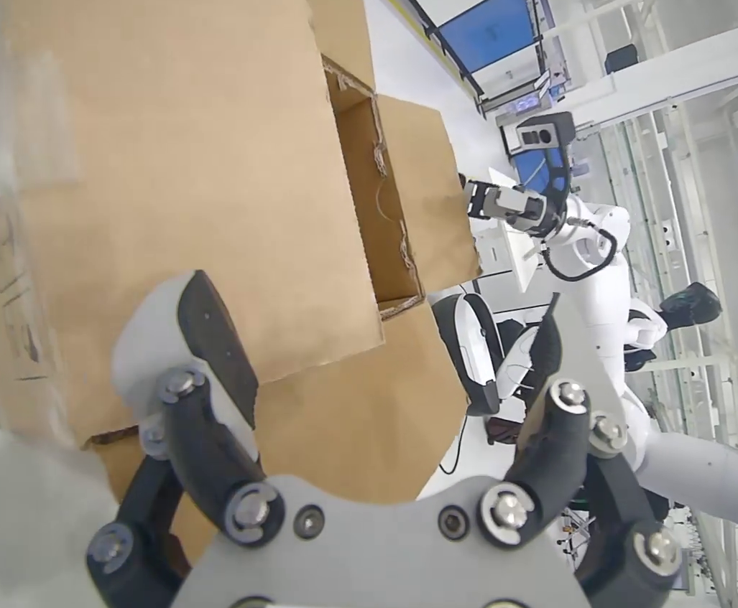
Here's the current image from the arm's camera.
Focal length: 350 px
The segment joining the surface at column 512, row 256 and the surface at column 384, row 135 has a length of 129 cm.
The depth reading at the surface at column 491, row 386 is 195 cm.
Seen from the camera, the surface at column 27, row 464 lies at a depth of 22 cm.
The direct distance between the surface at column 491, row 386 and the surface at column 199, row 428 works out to 206 cm.
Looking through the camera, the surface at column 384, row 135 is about 36 cm away.
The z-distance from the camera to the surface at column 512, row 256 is 150 cm.
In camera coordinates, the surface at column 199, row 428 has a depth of 7 cm.
